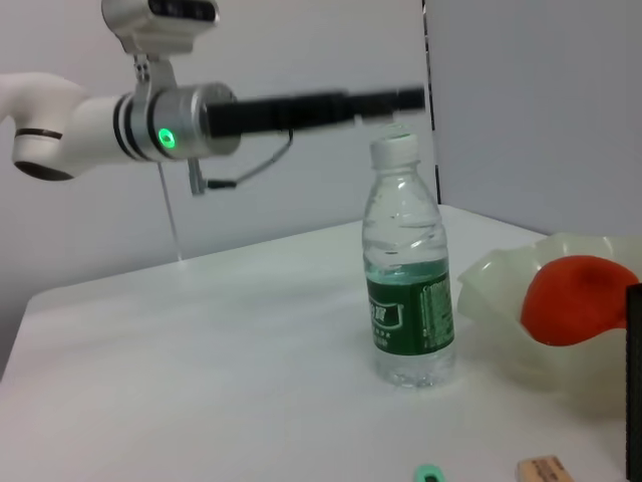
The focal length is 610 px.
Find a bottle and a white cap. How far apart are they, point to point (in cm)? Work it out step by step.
Bottle: pixel (404, 233), depth: about 40.4 cm
White cap: pixel (395, 151), depth: about 39.6 cm
Offset in the image plane: about 5.4 cm
Depth offset = 40.4 - 39.6 = 0.8 cm
Distance = sqrt(offset in the image plane^2 + depth offset^2) = sqrt(5.4^2 + 0.8^2) = 5.5 cm
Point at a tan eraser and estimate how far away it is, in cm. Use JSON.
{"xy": [540, 464], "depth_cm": 32.3}
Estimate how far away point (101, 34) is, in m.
0.759
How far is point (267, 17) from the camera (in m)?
0.812
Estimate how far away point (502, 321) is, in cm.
40.5
